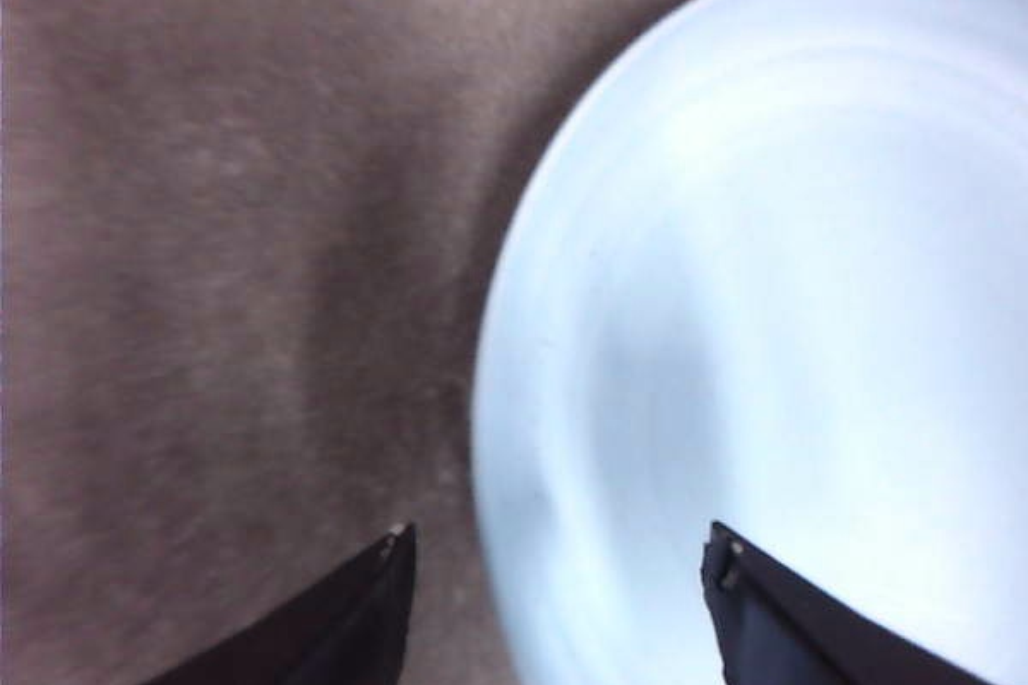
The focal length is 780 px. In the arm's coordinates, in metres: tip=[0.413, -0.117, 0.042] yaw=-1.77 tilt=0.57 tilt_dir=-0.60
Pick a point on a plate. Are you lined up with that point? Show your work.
Plate: pixel (794, 302)
Where the gripper would land: (539, 547)
Error right in the picture ≈ 0.060 m
Error up in the picture ≈ 0.054 m
Picture right, in the arm's axes = (cos(yaw), sin(yaw)) = (cos(-1.77), sin(-1.77)) = (-0.198, -0.980)
Picture up, in the arm's axes = (-sin(yaw), cos(yaw)) = (0.980, -0.198)
Move = error right × picture right + error up × picture up = 0.060 × (-0.198, -0.980) + 0.054 × (0.980, -0.198) = (0.041, -0.069) m
New position = tip + move = (0.413, -0.117) + (0.041, -0.069) = (0.454, -0.186) m
Distance to move = √(0.041² + (-0.069)²) = 0.080 m
Lined up (within 0.02 m)? 0.080 ≥ 0.02, so no
